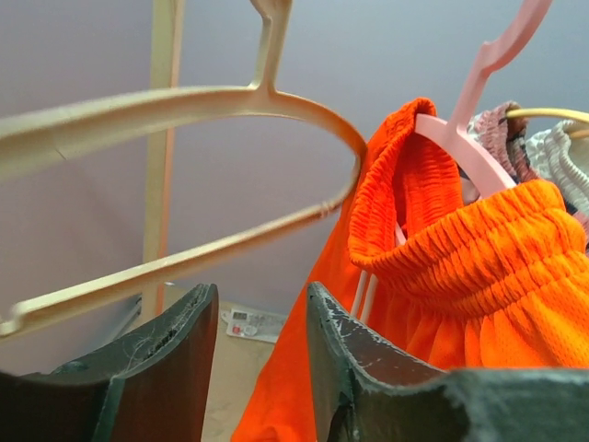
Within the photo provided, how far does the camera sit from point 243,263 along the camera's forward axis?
74.1cm

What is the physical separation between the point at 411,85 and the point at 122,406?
60.4 centimetres

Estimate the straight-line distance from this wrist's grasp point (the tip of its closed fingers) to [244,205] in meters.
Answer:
0.556

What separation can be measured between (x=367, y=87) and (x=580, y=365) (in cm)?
53.3

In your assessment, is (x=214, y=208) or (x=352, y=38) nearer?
(x=352, y=38)

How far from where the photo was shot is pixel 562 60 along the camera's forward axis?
0.540 m

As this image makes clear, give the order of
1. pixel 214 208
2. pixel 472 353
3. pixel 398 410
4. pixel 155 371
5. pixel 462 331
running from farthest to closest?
pixel 214 208, pixel 462 331, pixel 472 353, pixel 155 371, pixel 398 410

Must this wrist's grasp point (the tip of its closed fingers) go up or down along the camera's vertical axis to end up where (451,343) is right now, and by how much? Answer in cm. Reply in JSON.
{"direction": "down", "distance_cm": 3.3}

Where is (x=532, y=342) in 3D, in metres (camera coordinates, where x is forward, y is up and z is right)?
(0.139, -0.042, 0.083)

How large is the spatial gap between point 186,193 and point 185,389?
0.635m

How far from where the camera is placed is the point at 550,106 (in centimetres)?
56.9

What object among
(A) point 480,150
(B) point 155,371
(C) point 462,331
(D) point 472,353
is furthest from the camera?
(A) point 480,150

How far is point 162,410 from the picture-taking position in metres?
0.081

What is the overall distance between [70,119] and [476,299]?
6.84 inches

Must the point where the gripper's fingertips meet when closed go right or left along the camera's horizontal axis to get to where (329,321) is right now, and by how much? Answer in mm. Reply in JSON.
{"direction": "right", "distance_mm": 21}

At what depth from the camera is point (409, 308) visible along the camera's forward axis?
9.94 inches

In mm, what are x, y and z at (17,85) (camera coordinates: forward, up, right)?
(388, 137, -281)

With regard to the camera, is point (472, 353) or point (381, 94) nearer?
point (472, 353)

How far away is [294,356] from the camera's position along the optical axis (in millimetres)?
530

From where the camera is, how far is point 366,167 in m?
0.367

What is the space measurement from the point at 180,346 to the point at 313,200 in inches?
22.95

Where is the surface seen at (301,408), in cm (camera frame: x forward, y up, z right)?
(51.0, -24.3, 0.9)

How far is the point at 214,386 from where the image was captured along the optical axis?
59.0cm

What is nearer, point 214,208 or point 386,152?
point 386,152

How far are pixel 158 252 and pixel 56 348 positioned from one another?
38.6 cm

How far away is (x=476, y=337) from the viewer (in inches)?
6.60

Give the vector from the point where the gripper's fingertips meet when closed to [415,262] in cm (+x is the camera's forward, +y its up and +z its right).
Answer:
(4.3, 0.6, 7.0)
